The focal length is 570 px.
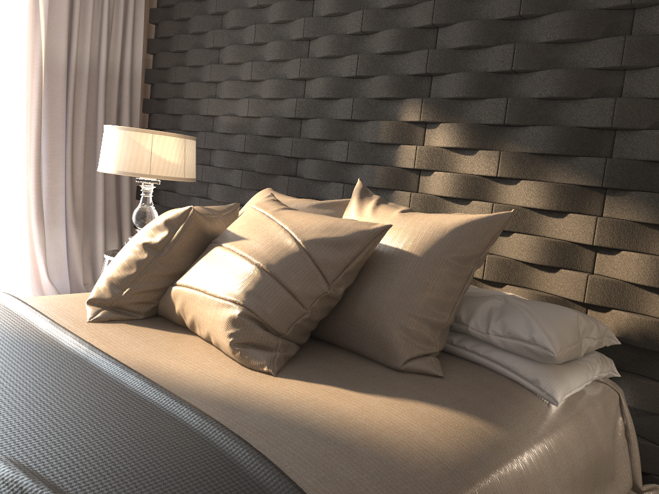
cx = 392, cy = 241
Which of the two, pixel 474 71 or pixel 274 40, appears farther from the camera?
pixel 274 40

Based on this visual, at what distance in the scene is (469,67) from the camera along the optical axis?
2.27m

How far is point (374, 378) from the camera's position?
1.46 metres

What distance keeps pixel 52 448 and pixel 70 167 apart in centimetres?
313

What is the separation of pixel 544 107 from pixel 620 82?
0.27 meters

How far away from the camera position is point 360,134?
8.69 feet

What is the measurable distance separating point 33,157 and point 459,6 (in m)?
2.65

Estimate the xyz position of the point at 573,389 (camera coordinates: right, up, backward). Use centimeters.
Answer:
(51, -42, -159)

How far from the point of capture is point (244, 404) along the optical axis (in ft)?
3.97

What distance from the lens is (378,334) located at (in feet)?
5.13

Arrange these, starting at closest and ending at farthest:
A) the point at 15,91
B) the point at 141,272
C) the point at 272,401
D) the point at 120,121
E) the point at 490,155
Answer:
1. the point at 272,401
2. the point at 141,272
3. the point at 490,155
4. the point at 15,91
5. the point at 120,121

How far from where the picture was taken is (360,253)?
5.16ft

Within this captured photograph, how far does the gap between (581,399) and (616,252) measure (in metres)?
0.54

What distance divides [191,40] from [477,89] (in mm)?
2162

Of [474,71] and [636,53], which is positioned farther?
[474,71]

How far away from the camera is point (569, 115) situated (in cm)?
201

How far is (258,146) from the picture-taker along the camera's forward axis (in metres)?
3.10

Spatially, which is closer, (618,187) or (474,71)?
(618,187)

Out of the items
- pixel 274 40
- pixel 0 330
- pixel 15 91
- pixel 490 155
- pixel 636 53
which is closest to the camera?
pixel 0 330

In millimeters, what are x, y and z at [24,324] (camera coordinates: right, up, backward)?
(-977, -221, -1504)

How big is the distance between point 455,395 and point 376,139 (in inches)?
55.5

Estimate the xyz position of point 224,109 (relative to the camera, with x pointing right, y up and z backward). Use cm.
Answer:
(-98, 78, -332)

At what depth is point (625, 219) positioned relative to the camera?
1.88m
